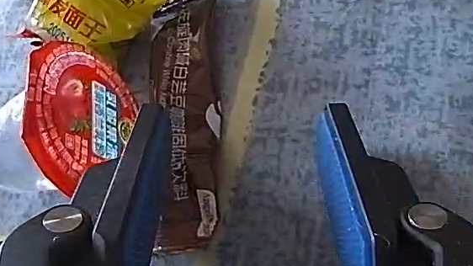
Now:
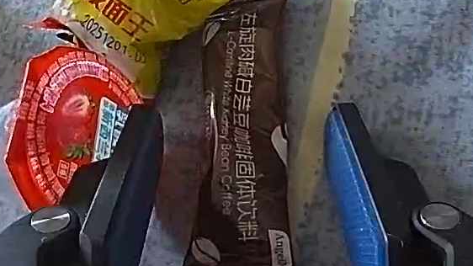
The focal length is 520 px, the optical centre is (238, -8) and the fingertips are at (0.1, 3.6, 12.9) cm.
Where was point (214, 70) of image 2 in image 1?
[157, 62]
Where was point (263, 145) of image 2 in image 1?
[199, 121]
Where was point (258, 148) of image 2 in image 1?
[193, 124]
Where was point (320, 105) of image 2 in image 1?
[248, 84]
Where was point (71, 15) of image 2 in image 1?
[40, 24]
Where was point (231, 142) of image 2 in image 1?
[168, 120]
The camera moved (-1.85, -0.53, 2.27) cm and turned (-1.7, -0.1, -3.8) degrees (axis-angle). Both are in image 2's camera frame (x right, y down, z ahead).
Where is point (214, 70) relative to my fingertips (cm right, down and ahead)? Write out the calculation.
Match in image 1: (157, 62)
Lens distortion: small
Corrected for the turn = (157, 62) rotated by (1.7, 0.1, 3.8) degrees = (154, 41)
Shift in x = 154 − 214 = -60 px
Pixels from centre = 154 − 238 = -84 px
Depth = (focal length × move right − pixels from centre × move ahead) / shift = (520 × (-1.85) − (-84) × 2.27) / (-60) = (-962 − (-190.68)) / (-60) = -771.32 / (-60) = 12.9 cm
Right of the camera = (x − centre x) × depth / focal length = (214 − 238) × 12.9 / 520 = -0.6 cm
Down from the camera = (y − centre y) × depth / focal length = (70 − (-8)) × 12.9 / 520 = 1.9 cm
Offset = (right, down, depth) − fingertips = (-0.6, 1.9, 12.9) − (0.1, 3.6, 12.9) = (-0.7, -1.7, 0.0) cm
Between the fingers? maybe
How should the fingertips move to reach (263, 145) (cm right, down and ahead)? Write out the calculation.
Match in image 1: (199, 121)
Lens distortion: small
Corrected for the turn = (199, 121) rotated by (1.7, 0.1, 3.8) degrees = (192, 102)
Shift in x = 192 − 263 = -71 px
Pixels from centre = 192 − 238 = -46 px
Depth = (focal length × move right − pixels from centre × move ahead) / shift = (520 × (-1.85) − (-46) × 2.27) / (-71) = (-962 − (-104.42)) / (-71) = -857.58 / (-71) = 12.1 cm
Right of the camera = (x − centre x) × depth / focal length = (263 − 238) × 12.1 / 520 = 0.6 cm
Down from the camera = (y − centre y) × depth / focal length = (145 − (-8)) × 12.1 / 520 = 3.6 cm
Offset = (right, down, depth) − fingertips = (0.6, 3.6, 12.1) − (0.1, 3.6, 12.9) = (0.5, 0.0, -0.8) cm
Between the fingers? yes
